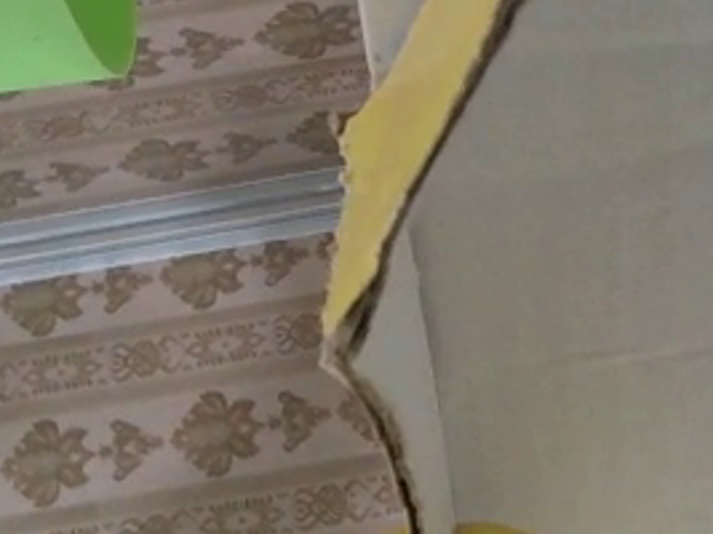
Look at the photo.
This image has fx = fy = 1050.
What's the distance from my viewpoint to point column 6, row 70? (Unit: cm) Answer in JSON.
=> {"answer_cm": 17.5}
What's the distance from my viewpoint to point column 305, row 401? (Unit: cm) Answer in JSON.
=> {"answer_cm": 85.3}
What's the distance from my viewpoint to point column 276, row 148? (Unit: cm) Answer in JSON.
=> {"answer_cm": 84.6}
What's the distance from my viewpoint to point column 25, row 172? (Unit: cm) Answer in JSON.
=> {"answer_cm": 82.8}
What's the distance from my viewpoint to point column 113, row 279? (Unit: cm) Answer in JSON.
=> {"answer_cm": 90.9}
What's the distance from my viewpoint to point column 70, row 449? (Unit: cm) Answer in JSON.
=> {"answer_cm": 85.8}
